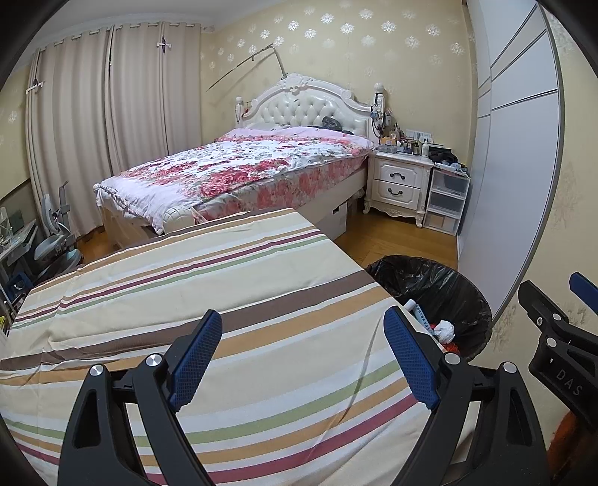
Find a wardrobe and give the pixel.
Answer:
(512,168)

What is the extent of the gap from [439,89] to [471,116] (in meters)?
0.370

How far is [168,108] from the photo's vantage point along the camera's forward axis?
84.64 inches

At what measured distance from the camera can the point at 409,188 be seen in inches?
64.44

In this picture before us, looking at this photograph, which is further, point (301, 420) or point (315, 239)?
point (315, 239)

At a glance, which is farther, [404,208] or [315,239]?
[404,208]

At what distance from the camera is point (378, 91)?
163.7 cm

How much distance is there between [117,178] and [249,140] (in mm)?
1285

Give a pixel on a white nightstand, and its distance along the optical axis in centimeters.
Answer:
(401, 185), 165.8 centimeters

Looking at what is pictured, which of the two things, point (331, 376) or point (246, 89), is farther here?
point (246, 89)

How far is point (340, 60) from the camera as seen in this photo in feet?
5.564

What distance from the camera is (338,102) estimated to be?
6.216ft

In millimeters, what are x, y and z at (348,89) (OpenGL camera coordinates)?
(457, 1613, -1834)

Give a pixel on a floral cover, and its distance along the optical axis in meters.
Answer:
(243,172), 0.821 meters

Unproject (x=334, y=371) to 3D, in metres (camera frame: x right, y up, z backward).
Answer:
(0.031, -0.114, -0.196)

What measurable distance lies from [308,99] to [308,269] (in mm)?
2337

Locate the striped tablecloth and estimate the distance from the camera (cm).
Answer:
(224,298), 28.1 cm

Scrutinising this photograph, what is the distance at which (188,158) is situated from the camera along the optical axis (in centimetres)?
136.4

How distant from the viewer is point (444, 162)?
1445 mm

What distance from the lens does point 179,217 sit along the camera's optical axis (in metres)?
0.526

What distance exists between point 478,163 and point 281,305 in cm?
166.0
